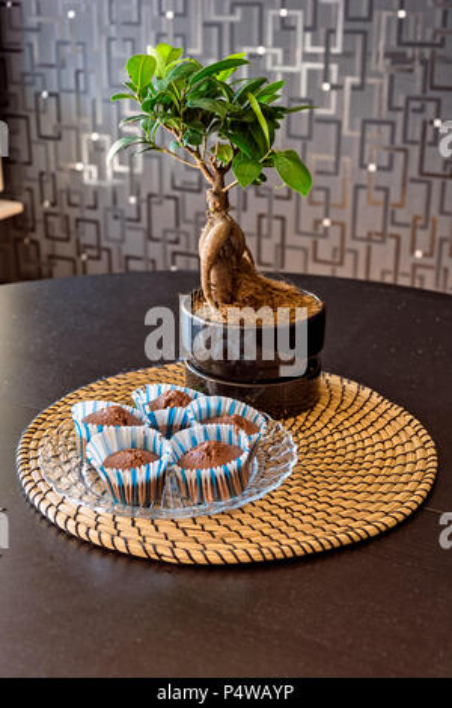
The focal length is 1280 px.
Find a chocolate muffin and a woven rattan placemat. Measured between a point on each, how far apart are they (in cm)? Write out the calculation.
Chocolate muffin: pixel (210, 455), depth: about 108.9 cm
Woven rattan placemat: pixel (288, 518), depth: about 106.5 cm
Difference in the image plane: about 8.3 cm
Depth difference = 108.9 - 106.5 = 2.4 cm
Total distance = sqrt(difference in the image plane^2 + depth difference^2) = sqrt(8.3^2 + 2.4^2) = 8.6 cm
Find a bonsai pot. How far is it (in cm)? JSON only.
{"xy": [255, 357], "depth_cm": 121.5}
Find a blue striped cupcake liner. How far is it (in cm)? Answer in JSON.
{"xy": [131, 478], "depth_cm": 105.9}
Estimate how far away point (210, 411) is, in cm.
117.9
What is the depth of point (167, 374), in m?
1.350
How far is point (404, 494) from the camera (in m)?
1.098
